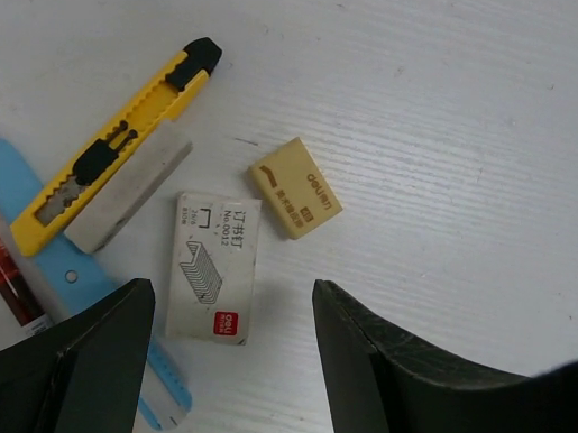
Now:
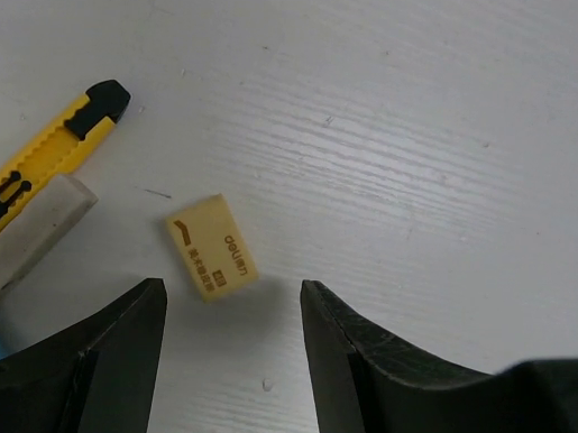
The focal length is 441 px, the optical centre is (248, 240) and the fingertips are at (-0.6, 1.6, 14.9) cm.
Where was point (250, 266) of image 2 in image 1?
[334, 200]
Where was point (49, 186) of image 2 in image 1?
[158, 130]
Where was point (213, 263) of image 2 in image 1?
[299, 200]
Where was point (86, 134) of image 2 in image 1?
[186, 85]
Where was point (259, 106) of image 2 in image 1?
[336, 59]
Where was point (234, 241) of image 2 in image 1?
[316, 178]
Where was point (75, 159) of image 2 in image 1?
[176, 109]
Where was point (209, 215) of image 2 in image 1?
[290, 158]
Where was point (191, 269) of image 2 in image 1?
[279, 209]
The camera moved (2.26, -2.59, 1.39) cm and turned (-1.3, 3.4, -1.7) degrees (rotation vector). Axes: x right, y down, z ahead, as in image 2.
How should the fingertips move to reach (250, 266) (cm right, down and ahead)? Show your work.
In image 1: (334, 200)
Lens distortion: small
Without the rotation = (334, 200) rotated by (1.3, -3.4, 1.7) degrees = (309, 192)
Disparity in y = 192 - 266 = -74 px
Pixels from centre = 192 - 240 = -48 px
Depth = (focal length × move down - pixels from centre × move ahead) / disparity = (441 × (-2.59) - (-48) × 1.39) / (-74) = (-1142.19 - (-66.72)) / (-74) = -1075.47 / (-74) = 14.5 cm
Right of the camera = (x - centre x) × depth / focal length = (250 - 248) × 14.5 / 441 = 0.1 cm
Down from the camera = (y - centre y) × depth / focal length = (266 - 240) × 14.5 / 441 = 0.9 cm
From the fingertips = (right, down, depth) - fingertips = (0.1, 0.9, 14.5) - (-0.6, 1.6, 14.9) = (0.7, -0.7, -0.4) cm
If I closed now, would that point be between the fingertips? yes
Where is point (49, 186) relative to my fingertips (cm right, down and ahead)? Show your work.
In image 1: (158, 130)
Lens distortion: small
Without the rotation = (158, 130) rotated by (1.3, -3.4, 1.7) degrees = (133, 115)
Disparity in x = 133 - 49 = 84 px
Pixels from centre = 133 - 248 = -115 px
Depth = (focal length × move right - pixels from centre × move ahead) / disparity = (441 × 2.26 - (-115) × 1.39) / 84 = (996.66 - (-159.85)) / 84 = 1156.51 / 84 = 13.8 cm
Right of the camera = (x - centre x) × depth / focal length = (49 - 248) × 13.8 / 441 = -6.2 cm
Down from the camera = (y - centre y) × depth / focal length = (186 - 240) × 13.8 / 441 = -1.7 cm
From the fingertips = (right, down, depth) - fingertips = (-6.2, -1.7, 13.8) - (-0.6, 1.6, 14.9) = (-5.6, -3.3, -1.1) cm
If I closed now, would that point be between the fingertips? no
